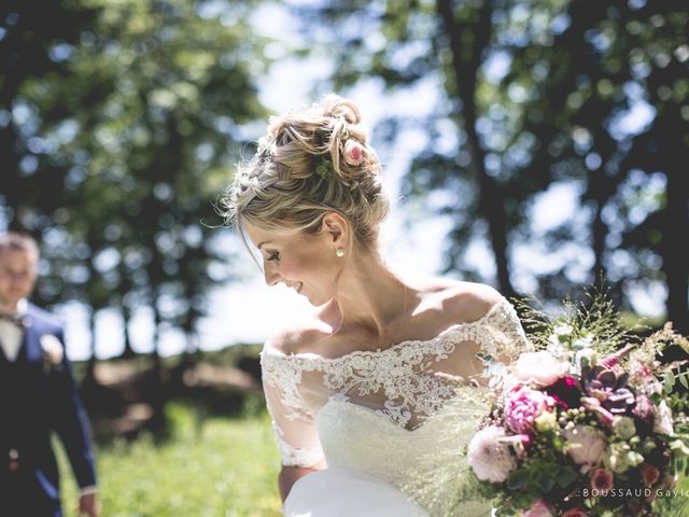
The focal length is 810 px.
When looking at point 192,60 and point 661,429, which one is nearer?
point 661,429

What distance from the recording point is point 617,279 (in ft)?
29.4

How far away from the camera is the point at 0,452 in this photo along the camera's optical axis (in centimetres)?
418

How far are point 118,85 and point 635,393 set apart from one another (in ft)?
49.7

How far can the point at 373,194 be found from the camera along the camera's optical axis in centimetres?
314

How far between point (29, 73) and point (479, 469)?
12190 mm

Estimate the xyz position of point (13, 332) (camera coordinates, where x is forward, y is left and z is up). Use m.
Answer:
(4.45, 1.82, -0.41)

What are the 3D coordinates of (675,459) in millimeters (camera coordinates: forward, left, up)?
(2123, -869, -527)

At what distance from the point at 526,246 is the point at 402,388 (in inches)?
374

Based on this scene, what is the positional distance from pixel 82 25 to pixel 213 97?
5055 mm

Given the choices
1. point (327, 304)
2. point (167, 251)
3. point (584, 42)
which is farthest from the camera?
point (167, 251)

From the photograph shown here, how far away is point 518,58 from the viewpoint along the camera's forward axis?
31.3 feet

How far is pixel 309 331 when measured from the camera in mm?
3326

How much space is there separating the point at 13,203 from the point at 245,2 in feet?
23.7

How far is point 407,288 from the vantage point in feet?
10.6

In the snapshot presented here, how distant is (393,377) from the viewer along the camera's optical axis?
10.1ft

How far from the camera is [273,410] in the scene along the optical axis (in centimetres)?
336

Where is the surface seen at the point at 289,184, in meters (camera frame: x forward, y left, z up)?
(2.96, 0.20, 0.27)

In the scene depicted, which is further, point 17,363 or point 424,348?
point 17,363

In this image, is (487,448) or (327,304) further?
(327,304)

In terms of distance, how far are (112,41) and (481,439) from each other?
14.9m

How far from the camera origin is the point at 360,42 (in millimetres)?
11953

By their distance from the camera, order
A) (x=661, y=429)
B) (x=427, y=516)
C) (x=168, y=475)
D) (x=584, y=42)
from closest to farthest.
(x=661, y=429)
(x=427, y=516)
(x=584, y=42)
(x=168, y=475)
